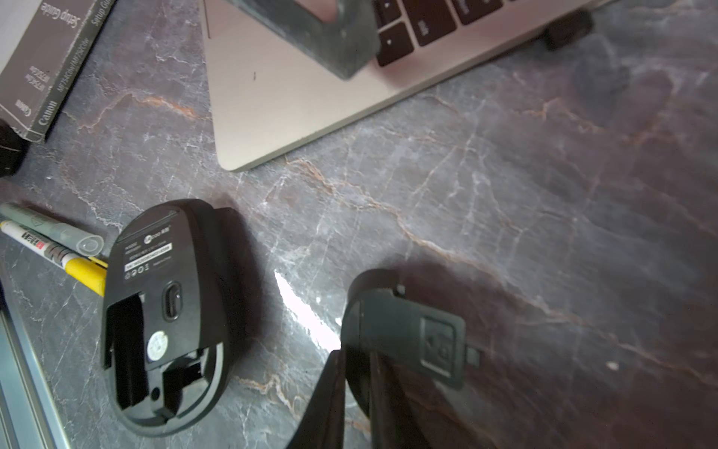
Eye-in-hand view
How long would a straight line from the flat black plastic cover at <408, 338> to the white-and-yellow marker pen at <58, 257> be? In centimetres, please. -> 23.1 cm.
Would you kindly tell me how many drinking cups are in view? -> None in view
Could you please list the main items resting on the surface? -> Laptop, upturned mouse, black plastic piece, marker, Canon guide
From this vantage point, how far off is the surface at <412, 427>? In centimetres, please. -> 6.0 cm.
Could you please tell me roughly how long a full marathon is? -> A full marathon is about 42.2 kilometres long.
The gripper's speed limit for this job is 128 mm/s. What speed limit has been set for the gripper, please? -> 128 mm/s
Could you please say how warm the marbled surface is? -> Can't tell from a photo
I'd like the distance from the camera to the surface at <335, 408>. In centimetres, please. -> 6.7 cm.
